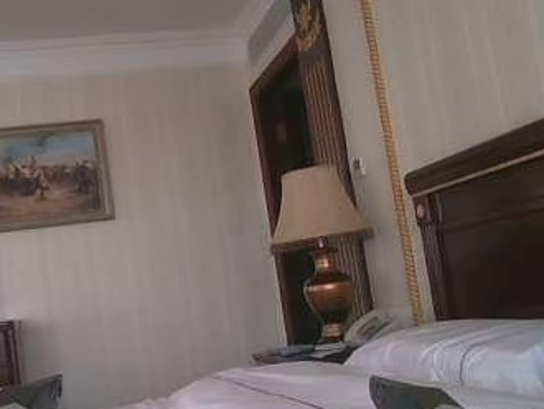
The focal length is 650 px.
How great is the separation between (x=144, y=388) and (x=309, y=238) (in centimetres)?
162.9

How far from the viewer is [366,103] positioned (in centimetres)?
270.4

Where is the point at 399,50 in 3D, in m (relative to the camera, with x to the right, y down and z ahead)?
(0.450, -0.550, 2.428)

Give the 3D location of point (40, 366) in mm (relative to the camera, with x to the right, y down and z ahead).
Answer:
(-1287, 907, 3428)

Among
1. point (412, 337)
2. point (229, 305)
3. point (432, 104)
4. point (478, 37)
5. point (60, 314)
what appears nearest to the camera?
point (412, 337)

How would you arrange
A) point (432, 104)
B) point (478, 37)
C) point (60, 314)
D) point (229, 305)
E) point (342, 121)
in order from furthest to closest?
point (229, 305), point (60, 314), point (342, 121), point (432, 104), point (478, 37)

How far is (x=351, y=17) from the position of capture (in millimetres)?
2747

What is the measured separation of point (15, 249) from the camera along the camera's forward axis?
348.9 cm

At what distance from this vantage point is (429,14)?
2.246 metres

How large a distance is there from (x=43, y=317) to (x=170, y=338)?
0.736 metres

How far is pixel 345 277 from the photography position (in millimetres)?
2655

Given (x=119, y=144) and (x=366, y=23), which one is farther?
(x=119, y=144)

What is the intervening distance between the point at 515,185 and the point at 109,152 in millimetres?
2495

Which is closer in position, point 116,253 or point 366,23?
point 366,23

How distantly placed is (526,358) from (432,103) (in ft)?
3.717

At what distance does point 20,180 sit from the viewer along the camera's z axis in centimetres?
355.6

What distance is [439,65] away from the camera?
2.219 metres

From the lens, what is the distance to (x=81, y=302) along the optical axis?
355.7 centimetres

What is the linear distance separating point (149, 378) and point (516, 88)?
255.8 cm

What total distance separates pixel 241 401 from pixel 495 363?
0.581 meters

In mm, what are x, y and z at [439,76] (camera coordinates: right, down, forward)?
(539, -415, 2224)

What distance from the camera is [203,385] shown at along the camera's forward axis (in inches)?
59.32
